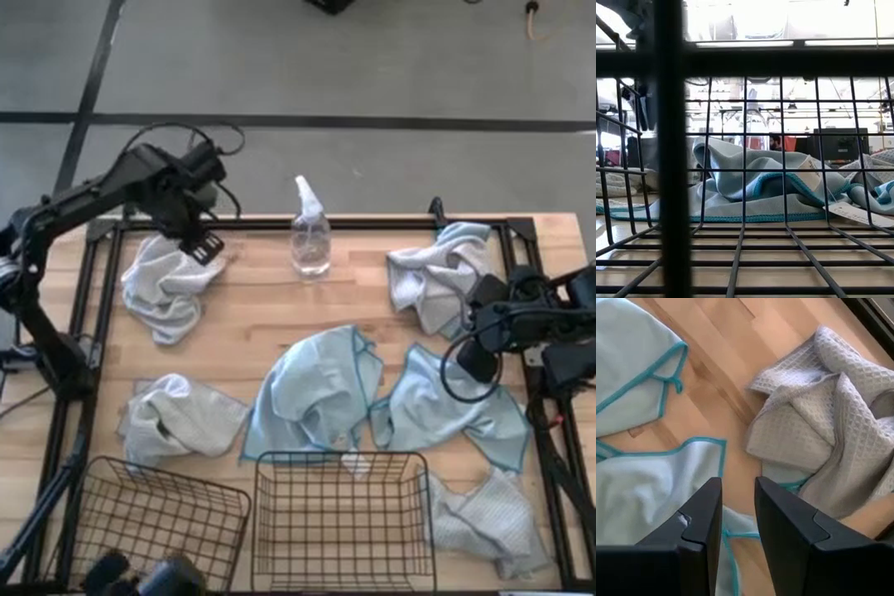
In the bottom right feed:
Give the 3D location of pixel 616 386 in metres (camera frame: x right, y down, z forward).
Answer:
(-0.155, -0.073, 0.311)

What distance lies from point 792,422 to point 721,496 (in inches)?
8.78

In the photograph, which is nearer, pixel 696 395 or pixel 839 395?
pixel 839 395

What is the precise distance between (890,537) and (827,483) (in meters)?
0.111

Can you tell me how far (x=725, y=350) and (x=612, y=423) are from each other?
17.6 cm

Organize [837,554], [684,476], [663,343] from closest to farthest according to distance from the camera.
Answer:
[837,554]
[684,476]
[663,343]

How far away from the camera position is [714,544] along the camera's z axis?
0.233 ft

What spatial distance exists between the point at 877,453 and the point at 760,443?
0.397 ft

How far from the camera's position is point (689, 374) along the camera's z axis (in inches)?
13.74

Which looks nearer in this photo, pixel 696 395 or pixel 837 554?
pixel 837 554

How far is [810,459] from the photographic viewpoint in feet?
1.015

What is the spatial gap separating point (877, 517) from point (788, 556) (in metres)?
0.333

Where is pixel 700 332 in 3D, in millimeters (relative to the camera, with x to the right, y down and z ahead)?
(-61, -156, 362)

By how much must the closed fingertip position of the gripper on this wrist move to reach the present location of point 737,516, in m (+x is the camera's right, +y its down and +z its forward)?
(-0.009, 0.059, 0.190)

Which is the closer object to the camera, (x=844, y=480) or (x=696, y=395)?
(x=844, y=480)

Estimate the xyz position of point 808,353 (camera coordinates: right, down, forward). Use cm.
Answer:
(8.6, -13.0, 38.0)

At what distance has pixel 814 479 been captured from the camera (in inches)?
12.81

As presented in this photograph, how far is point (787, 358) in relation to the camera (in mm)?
375

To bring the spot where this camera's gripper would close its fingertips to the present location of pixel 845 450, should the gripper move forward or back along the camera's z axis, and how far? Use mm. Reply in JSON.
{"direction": "forward", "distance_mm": 181}

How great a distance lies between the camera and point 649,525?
11.07 inches

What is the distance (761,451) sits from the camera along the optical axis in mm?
324

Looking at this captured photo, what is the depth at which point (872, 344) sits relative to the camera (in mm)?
405

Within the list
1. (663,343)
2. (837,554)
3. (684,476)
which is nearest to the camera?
(837,554)

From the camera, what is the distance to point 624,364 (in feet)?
1.029

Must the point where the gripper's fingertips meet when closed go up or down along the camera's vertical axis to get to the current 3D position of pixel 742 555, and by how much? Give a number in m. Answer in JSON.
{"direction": "down", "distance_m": 0.111}

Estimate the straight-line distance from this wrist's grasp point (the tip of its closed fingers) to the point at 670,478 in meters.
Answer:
0.209
